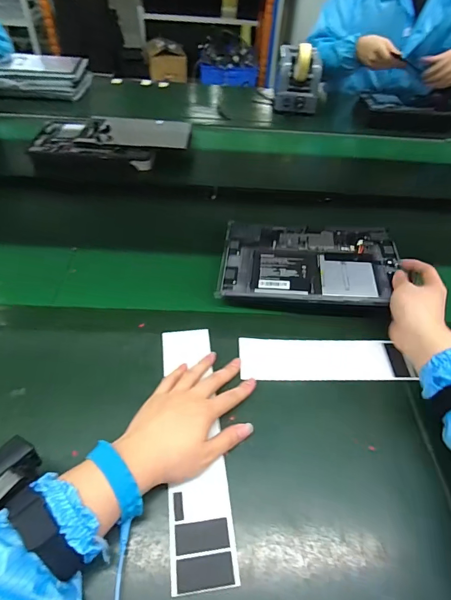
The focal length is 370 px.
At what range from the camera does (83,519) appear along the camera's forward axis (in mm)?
287

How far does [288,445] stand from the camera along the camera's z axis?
0.39 metres

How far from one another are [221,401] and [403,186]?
90.6 centimetres

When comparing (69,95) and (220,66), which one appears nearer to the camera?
(69,95)

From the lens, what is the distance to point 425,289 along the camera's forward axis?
45.6cm

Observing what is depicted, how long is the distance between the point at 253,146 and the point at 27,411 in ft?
3.17

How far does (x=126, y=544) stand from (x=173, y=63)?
9.238 ft

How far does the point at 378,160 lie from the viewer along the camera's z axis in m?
1.04

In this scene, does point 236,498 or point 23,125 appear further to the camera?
point 23,125

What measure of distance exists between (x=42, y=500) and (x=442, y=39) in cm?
144.5

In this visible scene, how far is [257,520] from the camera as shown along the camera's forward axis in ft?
1.13

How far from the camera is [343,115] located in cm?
128.2

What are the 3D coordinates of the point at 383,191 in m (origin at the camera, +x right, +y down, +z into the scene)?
(0.456, -0.313, 1.055)

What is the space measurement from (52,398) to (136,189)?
545 millimetres

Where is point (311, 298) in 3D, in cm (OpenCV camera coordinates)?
(11.7, -0.2, 49.5)

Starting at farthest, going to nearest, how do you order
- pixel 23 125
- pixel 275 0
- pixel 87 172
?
pixel 275 0
pixel 23 125
pixel 87 172

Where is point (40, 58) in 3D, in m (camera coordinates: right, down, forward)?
(-0.513, -0.669, 1.015)

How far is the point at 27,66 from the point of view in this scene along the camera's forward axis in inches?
39.87

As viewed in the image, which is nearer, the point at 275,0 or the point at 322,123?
the point at 322,123

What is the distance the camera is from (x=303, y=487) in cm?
36.5

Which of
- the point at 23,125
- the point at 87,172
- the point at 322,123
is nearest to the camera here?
the point at 87,172

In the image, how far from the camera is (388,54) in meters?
0.94

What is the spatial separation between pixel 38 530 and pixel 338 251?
0.49 metres
